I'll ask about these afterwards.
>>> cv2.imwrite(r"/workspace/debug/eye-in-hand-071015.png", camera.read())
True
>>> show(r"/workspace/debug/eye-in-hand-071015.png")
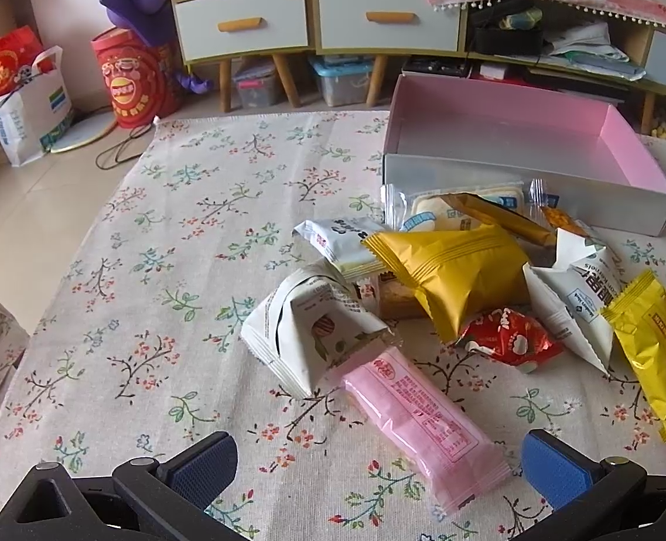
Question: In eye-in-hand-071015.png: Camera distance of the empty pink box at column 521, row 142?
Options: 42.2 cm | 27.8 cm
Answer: 42.2 cm

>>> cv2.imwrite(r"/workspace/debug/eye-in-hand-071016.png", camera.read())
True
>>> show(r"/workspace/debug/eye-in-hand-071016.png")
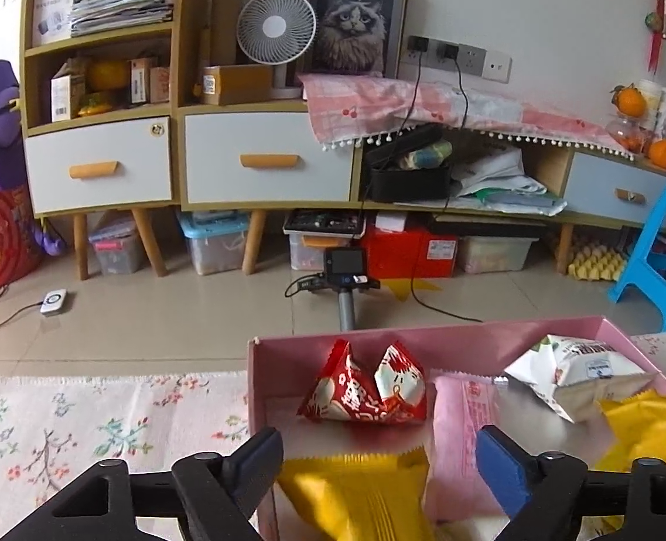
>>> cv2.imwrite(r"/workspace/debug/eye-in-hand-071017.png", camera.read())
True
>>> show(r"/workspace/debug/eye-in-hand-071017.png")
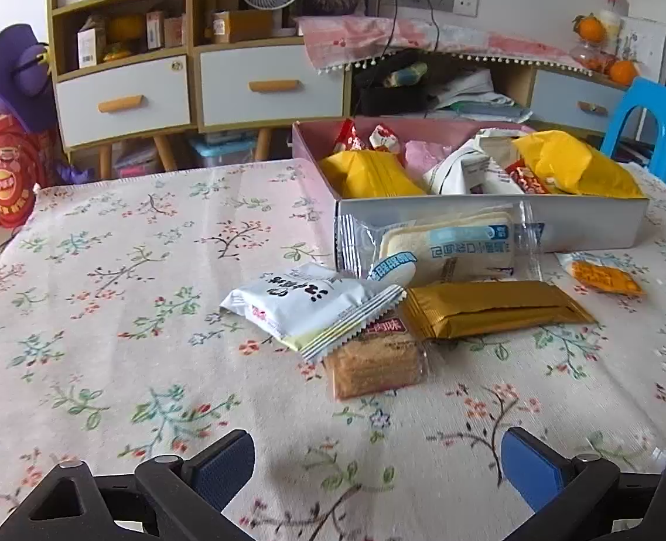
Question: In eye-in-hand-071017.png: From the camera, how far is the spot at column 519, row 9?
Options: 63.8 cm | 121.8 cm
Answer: 121.8 cm

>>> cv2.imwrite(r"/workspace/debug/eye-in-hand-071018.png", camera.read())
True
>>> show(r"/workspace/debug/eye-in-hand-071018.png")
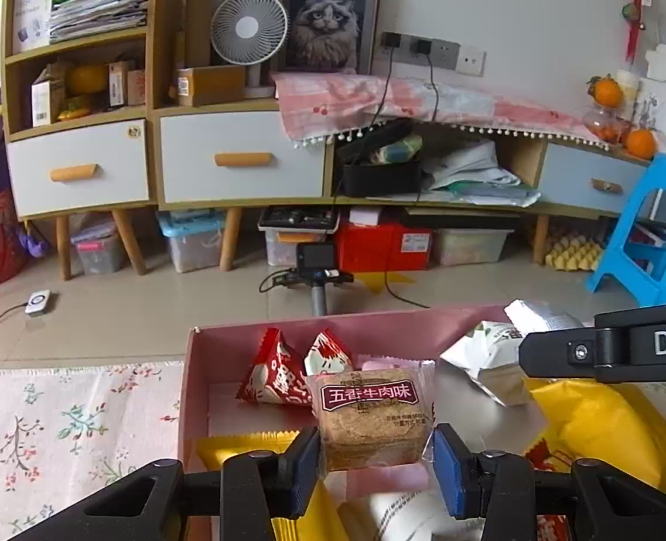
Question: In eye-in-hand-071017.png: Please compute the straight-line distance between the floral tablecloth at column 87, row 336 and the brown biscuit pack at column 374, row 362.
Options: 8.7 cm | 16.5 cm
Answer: 16.5 cm

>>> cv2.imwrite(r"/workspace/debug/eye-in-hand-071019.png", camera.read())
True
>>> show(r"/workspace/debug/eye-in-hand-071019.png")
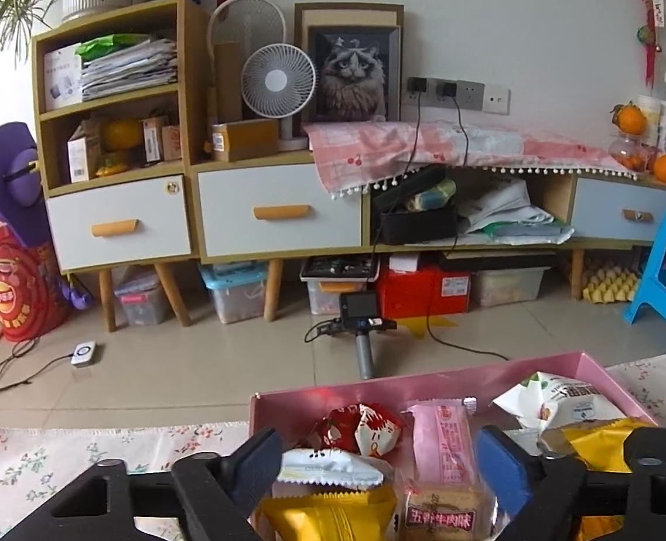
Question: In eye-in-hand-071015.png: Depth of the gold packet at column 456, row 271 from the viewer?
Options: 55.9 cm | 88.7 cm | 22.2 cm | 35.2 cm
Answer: 22.2 cm

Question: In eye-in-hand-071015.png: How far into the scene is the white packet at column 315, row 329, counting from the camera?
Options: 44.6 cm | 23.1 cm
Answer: 23.1 cm

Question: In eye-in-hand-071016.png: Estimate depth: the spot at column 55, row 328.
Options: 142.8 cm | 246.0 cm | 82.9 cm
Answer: 82.9 cm

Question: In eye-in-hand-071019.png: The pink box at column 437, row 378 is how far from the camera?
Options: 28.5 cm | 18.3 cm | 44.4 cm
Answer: 28.5 cm

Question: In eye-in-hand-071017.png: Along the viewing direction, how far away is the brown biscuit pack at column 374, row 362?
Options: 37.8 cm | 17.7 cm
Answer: 17.7 cm

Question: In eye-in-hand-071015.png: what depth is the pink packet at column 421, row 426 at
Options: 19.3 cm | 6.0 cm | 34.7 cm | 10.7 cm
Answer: 19.3 cm

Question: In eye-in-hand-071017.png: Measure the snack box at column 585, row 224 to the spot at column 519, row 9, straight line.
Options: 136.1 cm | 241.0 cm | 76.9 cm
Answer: 136.1 cm

